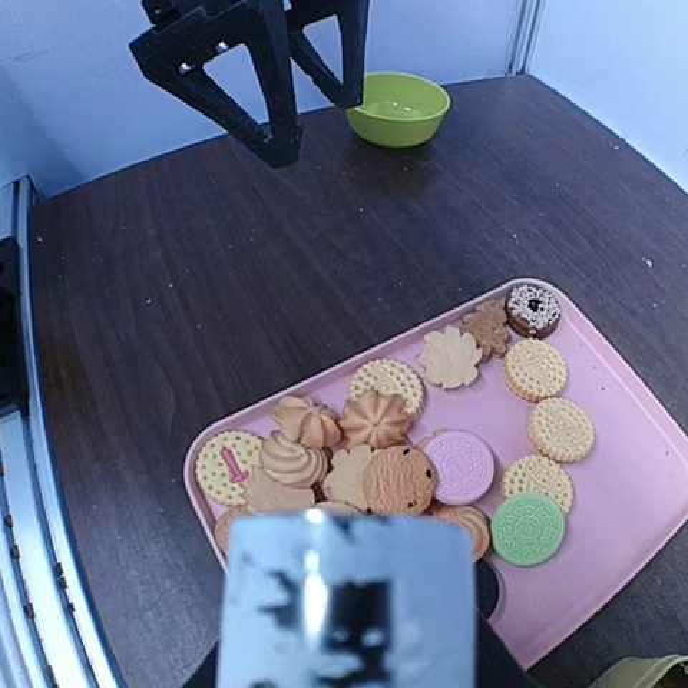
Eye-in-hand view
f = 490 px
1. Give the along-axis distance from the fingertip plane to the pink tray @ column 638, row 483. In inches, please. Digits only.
6.2
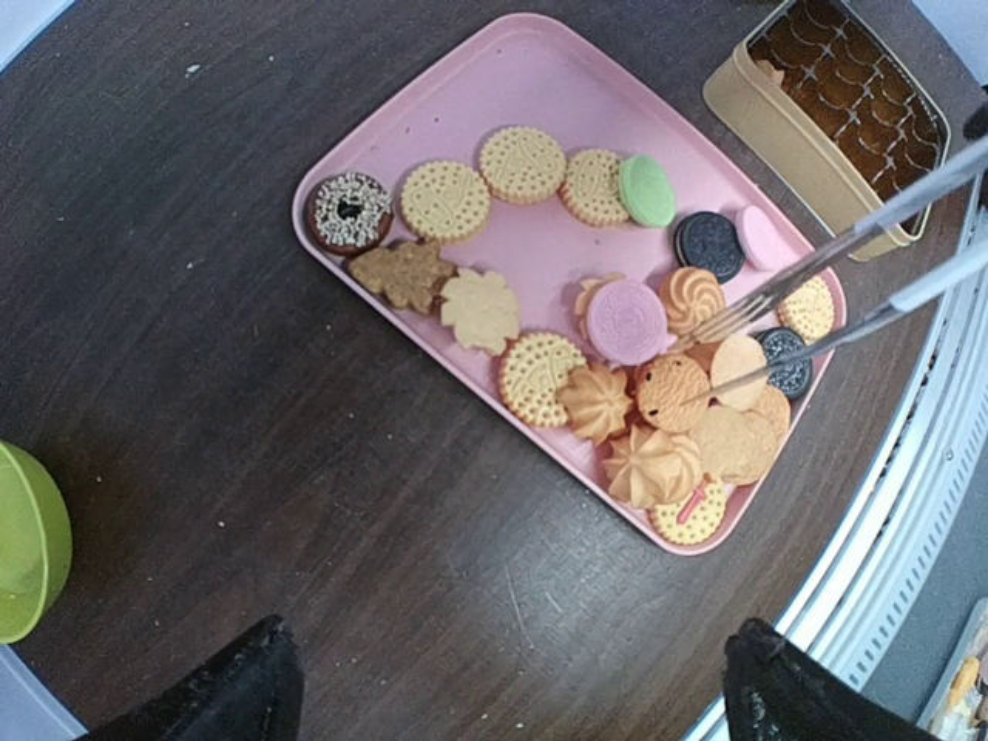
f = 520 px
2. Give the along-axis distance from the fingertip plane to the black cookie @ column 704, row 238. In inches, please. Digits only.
9.2
